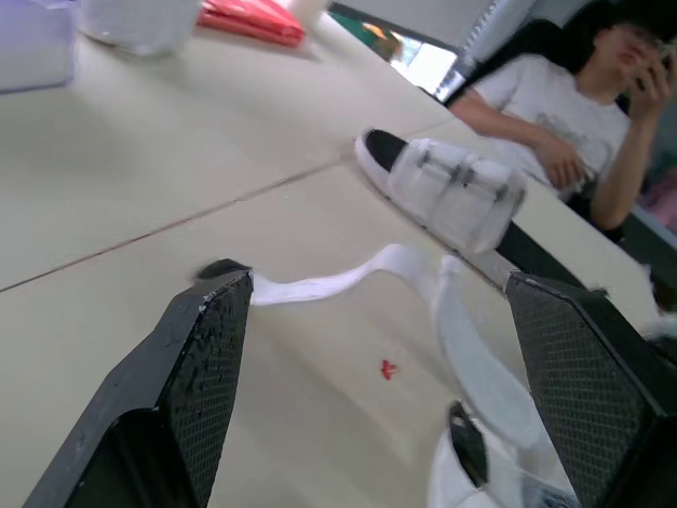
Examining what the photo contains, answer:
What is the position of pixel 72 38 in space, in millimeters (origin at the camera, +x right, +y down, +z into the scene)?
(-154, -125, 245)

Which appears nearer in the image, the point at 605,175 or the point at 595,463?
the point at 595,463

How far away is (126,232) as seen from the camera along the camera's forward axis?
0.209 m

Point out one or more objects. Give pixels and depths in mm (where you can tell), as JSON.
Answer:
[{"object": "strap", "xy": [351, 282]}, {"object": "person", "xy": [568, 114], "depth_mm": 1142}]

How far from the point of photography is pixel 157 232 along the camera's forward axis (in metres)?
0.219

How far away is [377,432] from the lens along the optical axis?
201 mm

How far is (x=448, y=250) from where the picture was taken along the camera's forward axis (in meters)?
0.369

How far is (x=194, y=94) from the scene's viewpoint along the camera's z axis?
0.334 metres

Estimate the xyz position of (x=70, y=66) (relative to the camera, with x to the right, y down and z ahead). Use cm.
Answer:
(-16.2, -11.3, 25.6)

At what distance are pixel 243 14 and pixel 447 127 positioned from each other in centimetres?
33.9

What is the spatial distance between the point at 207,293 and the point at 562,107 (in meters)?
1.308

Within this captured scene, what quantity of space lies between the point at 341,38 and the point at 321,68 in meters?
0.202

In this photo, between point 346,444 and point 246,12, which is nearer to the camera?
point 346,444

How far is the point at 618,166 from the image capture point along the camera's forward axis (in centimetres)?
105.7

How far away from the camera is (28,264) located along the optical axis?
0.172 metres

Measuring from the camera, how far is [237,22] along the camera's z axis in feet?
1.487

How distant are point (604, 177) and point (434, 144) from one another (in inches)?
38.94

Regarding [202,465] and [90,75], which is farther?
[90,75]
